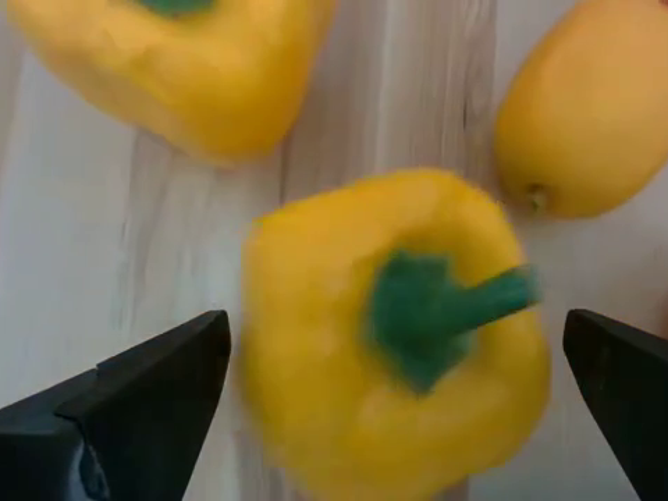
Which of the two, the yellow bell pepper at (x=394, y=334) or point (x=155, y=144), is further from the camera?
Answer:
point (x=155, y=144)
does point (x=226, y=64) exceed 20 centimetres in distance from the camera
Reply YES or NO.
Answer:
NO
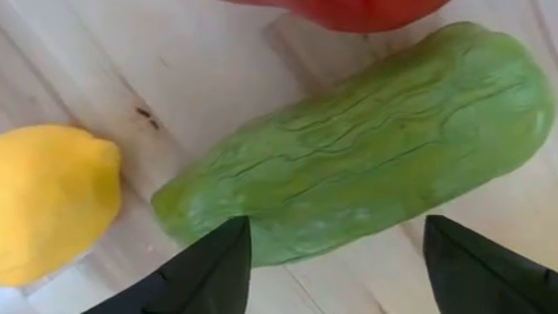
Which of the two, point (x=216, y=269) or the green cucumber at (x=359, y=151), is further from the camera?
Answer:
green cucumber at (x=359, y=151)
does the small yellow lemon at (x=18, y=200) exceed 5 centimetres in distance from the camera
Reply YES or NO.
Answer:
YES
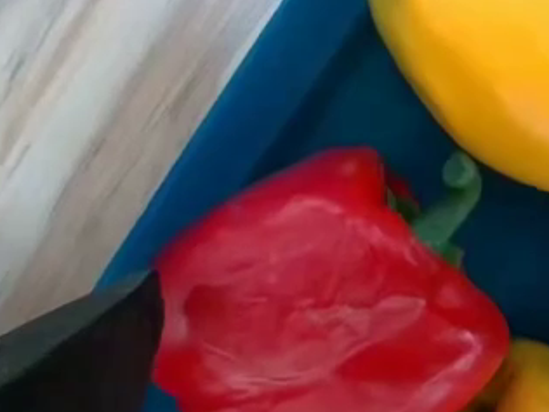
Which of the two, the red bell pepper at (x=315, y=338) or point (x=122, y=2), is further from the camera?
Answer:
point (x=122, y=2)
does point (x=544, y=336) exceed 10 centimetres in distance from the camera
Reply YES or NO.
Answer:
YES
